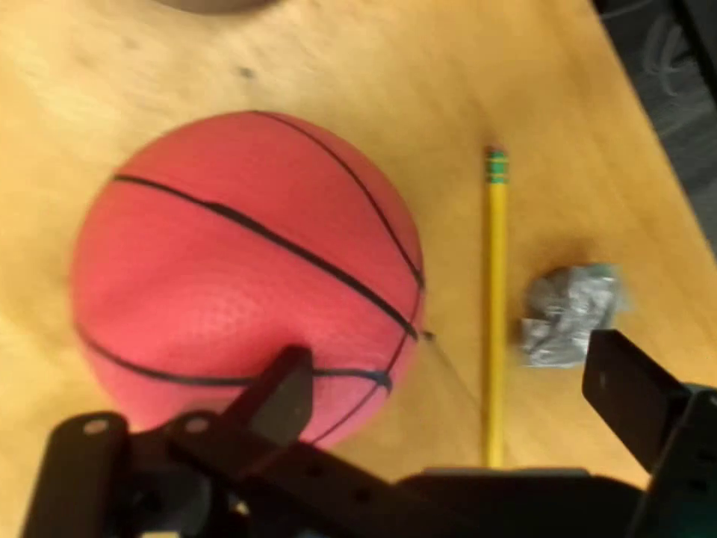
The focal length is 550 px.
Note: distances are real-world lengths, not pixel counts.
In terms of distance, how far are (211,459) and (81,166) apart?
6.76 inches

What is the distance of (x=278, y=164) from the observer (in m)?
0.16

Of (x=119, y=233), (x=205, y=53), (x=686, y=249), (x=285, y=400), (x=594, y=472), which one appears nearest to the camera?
(x=285, y=400)

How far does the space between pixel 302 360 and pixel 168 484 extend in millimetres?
44

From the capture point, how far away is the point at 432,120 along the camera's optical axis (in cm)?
24.6

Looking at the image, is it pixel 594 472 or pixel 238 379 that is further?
pixel 594 472

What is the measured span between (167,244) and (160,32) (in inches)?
4.64

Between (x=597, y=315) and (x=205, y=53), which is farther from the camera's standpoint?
(x=597, y=315)

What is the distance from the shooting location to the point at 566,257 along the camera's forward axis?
0.895ft

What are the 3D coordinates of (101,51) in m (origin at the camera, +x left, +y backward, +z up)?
(0.104, -0.219, 0.088)

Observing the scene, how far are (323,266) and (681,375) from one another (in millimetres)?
243

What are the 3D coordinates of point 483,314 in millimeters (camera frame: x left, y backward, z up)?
(-62, -274, -23)

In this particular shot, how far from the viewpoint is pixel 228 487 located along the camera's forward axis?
0.339 feet

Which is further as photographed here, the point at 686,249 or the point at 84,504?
the point at 686,249

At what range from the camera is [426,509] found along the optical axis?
0.08 m

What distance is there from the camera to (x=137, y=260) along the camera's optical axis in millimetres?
150

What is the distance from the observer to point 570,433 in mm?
298

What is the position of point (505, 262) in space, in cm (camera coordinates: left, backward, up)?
(-7.0, -26.5, 0.3)

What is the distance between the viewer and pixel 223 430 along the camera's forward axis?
0.11 meters

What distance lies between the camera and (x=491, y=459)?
291 millimetres

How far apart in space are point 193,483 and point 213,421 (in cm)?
1.3

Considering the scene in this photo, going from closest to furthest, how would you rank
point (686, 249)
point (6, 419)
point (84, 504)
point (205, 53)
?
point (84, 504), point (205, 53), point (6, 419), point (686, 249)

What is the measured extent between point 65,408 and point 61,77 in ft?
0.49
